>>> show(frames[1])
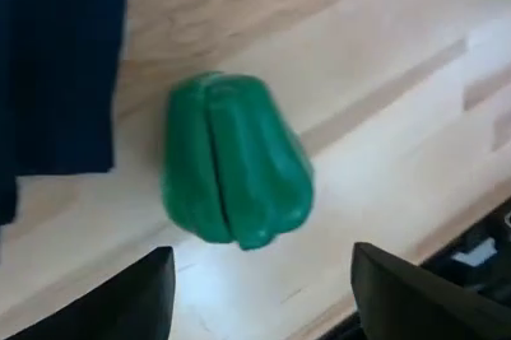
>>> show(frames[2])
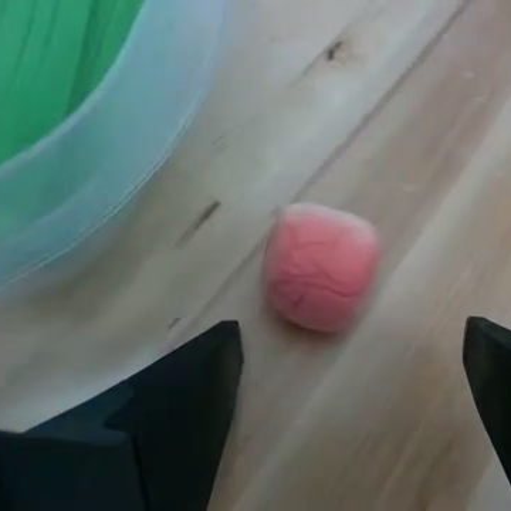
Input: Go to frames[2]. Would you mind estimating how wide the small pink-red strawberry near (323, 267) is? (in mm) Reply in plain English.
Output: I'd put it at 25 mm.
